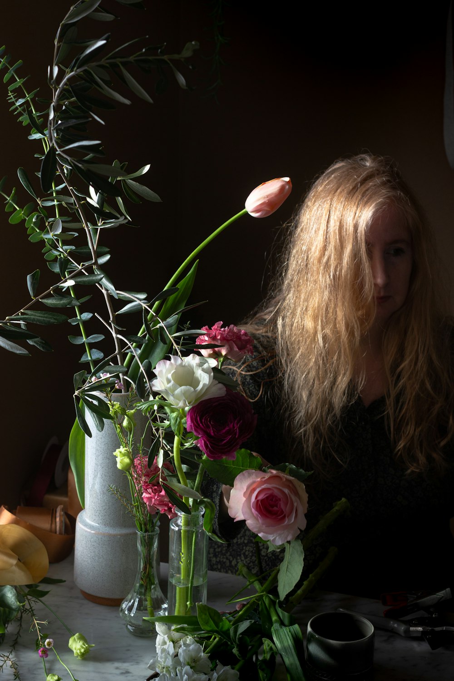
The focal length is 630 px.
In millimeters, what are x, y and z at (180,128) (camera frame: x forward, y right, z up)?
(2654, -193, 888)

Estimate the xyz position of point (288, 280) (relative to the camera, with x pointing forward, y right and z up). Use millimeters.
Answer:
(1305, 128, 124)

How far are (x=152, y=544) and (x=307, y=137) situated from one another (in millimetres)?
2157

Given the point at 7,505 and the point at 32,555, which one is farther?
the point at 7,505

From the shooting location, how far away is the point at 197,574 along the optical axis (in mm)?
706

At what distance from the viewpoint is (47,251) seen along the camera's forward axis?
2.64 ft

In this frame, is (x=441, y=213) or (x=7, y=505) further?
(x=441, y=213)

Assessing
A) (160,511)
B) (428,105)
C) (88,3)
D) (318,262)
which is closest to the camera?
(88,3)

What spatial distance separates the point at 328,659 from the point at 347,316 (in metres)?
0.69

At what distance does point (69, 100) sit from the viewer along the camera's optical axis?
0.68 meters

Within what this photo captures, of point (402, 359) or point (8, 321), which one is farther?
point (402, 359)

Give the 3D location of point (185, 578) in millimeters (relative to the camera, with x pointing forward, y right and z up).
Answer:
(702, -46, -264)

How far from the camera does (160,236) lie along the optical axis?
2.44 m

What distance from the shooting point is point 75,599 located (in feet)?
2.84

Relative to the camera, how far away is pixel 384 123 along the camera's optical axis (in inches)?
98.1

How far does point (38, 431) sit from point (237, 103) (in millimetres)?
1731

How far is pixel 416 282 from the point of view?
4.09 feet

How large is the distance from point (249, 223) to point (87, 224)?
6.77ft

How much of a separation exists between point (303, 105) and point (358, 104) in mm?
221

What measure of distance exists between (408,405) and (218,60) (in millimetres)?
1763

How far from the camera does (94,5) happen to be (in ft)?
1.95

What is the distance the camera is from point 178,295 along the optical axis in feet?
2.80

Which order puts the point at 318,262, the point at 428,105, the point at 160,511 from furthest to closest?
the point at 428,105 → the point at 318,262 → the point at 160,511
